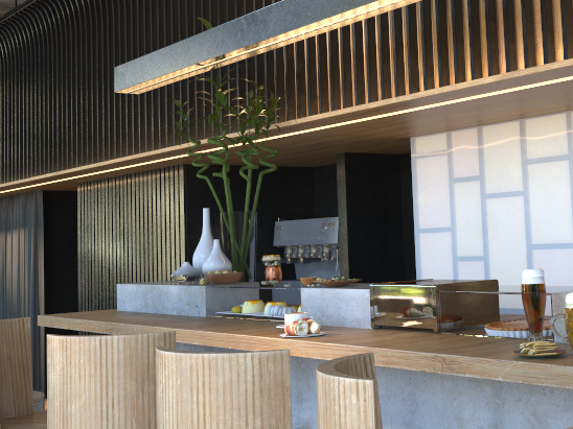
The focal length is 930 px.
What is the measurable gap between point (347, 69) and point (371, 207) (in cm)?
220

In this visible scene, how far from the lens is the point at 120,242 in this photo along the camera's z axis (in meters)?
8.04

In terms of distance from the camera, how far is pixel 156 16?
6.45 metres

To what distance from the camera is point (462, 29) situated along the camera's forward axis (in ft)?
13.2

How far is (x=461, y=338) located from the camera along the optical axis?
3076 millimetres

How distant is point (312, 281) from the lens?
3968 mm

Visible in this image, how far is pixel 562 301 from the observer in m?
2.82

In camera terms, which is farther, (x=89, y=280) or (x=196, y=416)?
(x=89, y=280)

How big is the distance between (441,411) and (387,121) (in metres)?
2.08

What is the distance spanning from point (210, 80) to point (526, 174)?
1.79 metres

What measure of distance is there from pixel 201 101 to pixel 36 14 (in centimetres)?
285

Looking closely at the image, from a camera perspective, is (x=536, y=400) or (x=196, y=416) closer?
(x=196, y=416)

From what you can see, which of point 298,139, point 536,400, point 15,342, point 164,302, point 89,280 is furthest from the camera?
point 89,280

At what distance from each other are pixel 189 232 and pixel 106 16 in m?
1.76

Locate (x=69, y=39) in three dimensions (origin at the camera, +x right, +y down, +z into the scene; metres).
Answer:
(-1.77, -1.44, 7.70)

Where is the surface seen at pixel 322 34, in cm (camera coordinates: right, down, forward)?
(19, -95, 485)

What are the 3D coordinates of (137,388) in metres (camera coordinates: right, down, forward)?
(-0.47, 0.55, 3.07)

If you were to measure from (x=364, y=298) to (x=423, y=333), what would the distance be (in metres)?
0.37

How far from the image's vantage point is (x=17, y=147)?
8.67m

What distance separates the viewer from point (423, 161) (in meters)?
5.69

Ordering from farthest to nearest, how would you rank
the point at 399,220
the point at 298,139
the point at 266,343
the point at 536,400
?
the point at 399,220, the point at 298,139, the point at 266,343, the point at 536,400

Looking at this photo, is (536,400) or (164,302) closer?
(536,400)

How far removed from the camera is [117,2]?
6.96m
